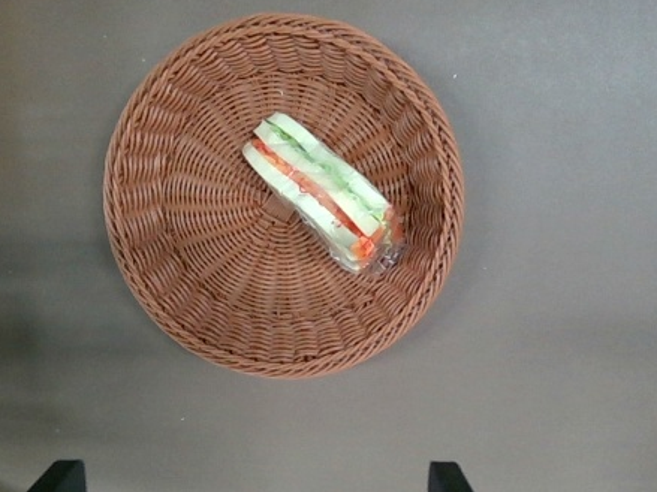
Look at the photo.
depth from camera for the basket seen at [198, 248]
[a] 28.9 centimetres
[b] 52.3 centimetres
[b]
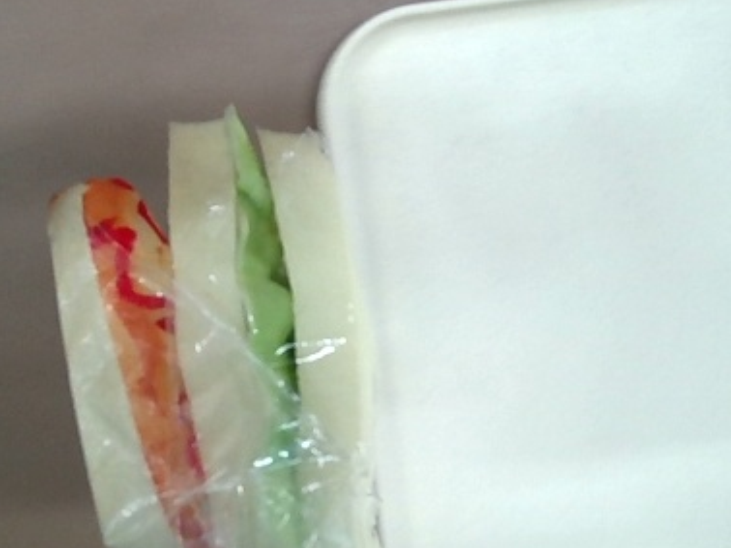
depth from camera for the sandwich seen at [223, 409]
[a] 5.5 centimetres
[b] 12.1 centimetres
[b]
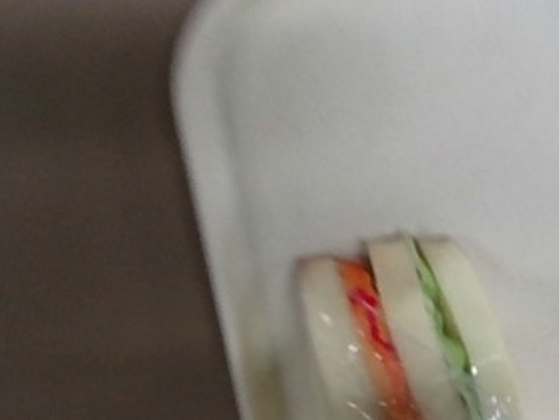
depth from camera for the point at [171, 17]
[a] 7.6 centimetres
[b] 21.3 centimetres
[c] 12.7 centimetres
[b]
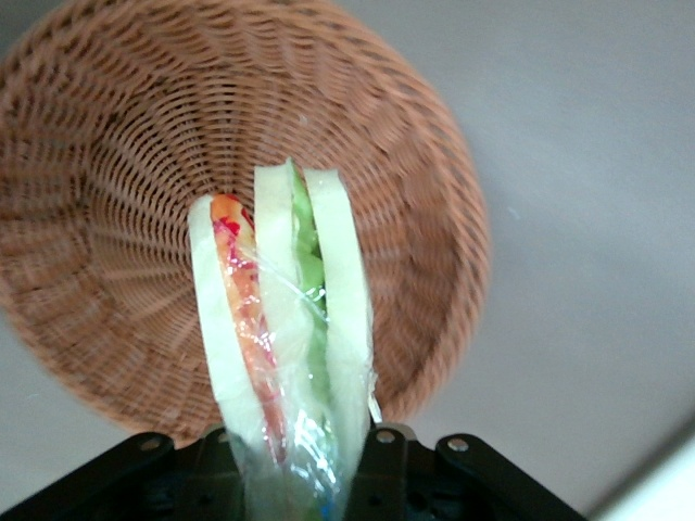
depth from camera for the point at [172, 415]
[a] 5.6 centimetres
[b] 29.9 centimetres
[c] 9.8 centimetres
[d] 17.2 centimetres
[b]
